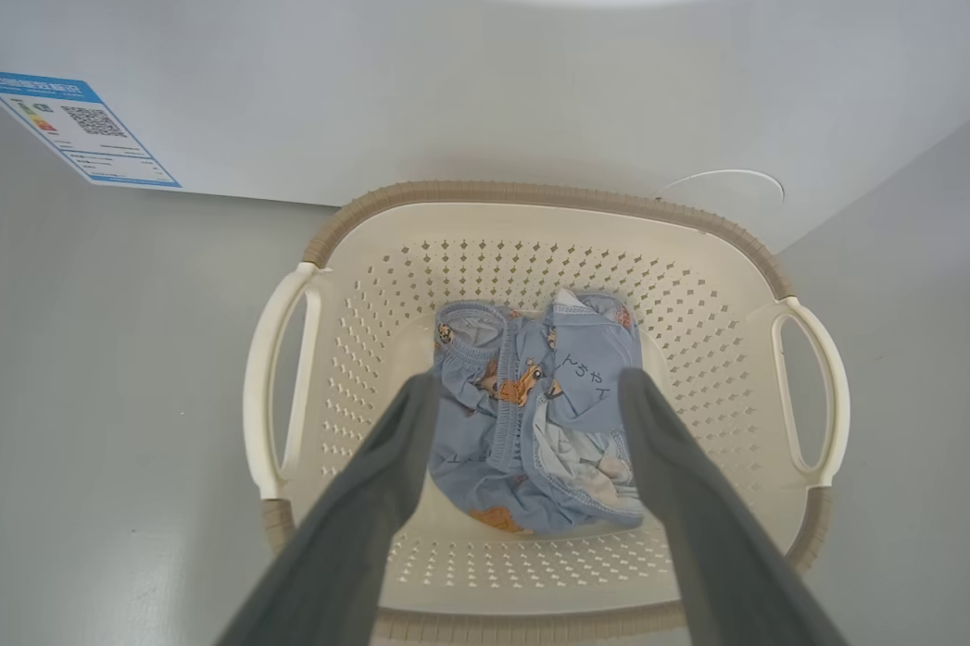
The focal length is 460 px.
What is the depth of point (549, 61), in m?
0.223
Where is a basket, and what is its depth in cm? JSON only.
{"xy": [542, 195], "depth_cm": 27.2}
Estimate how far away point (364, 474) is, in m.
0.076
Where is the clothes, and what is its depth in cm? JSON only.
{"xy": [533, 433], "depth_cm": 30.9}
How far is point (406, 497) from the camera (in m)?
0.082
